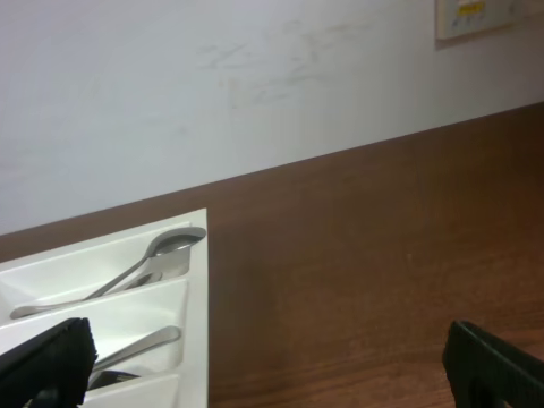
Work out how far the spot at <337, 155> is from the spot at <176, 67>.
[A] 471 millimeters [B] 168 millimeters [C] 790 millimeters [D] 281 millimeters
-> D
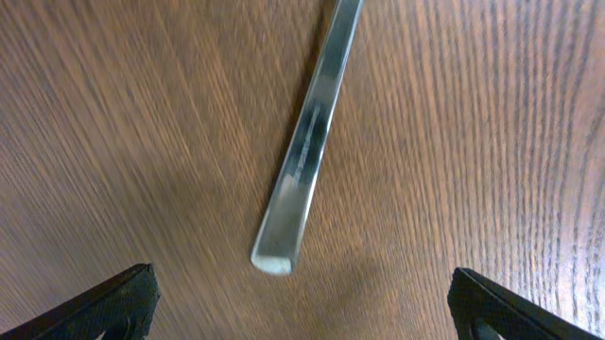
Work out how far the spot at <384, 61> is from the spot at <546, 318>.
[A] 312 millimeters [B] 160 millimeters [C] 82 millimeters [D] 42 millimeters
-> C
